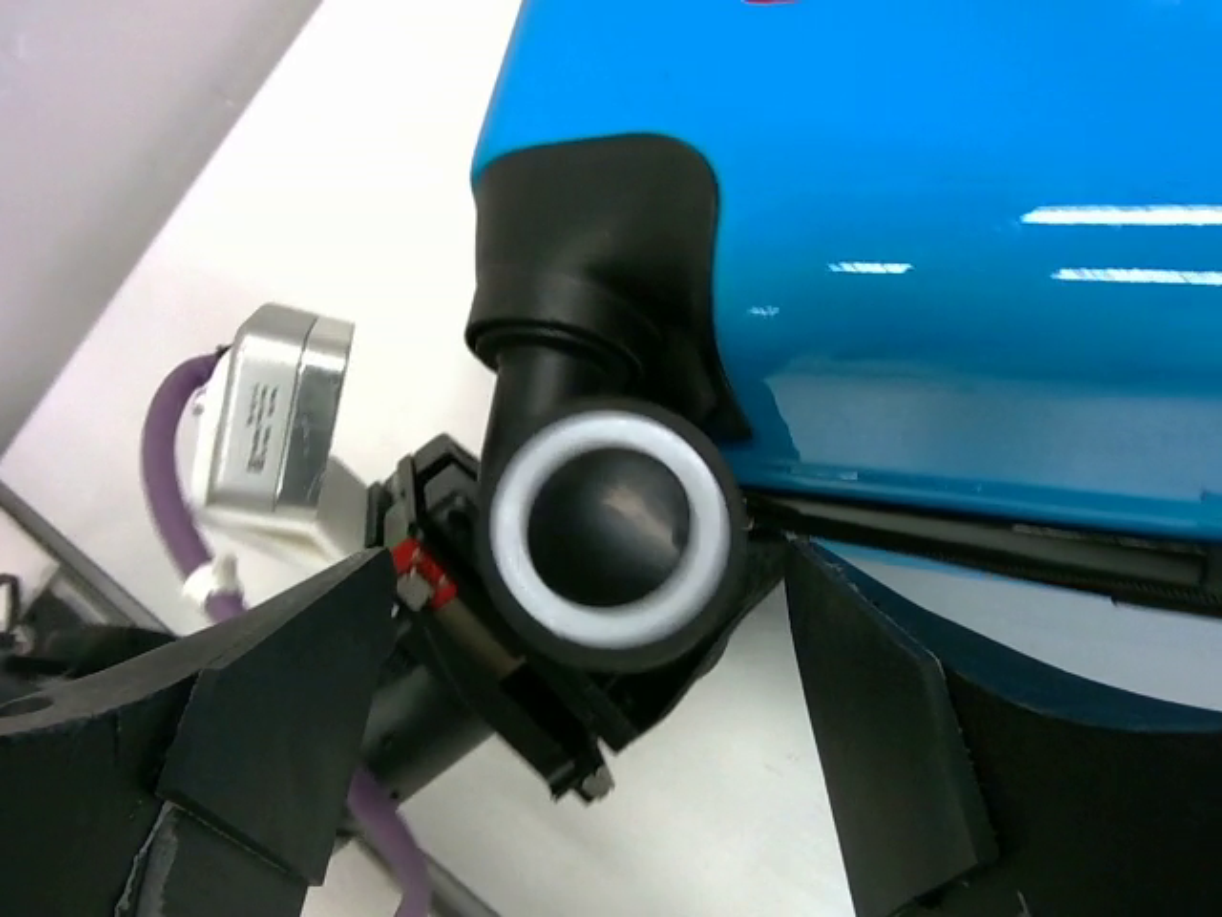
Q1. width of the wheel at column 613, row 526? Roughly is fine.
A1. 54 mm

